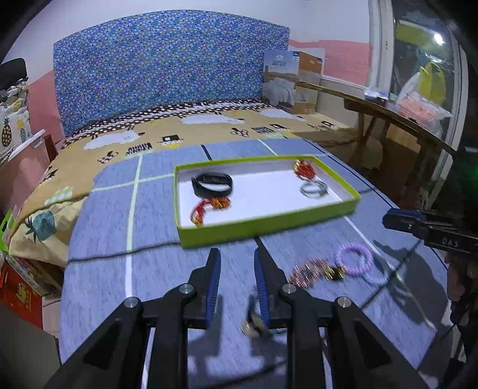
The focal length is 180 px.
Of the cardboard box near [284, 68] and the black wristband near [216, 179], nearest the camera position is the black wristband.
The cardboard box near [284, 68] and the black wristband near [216, 179] are 1312 millimetres apart.
A grasp on the black wristband near [216, 179] requires a jaw opening of about 64 millimetres.
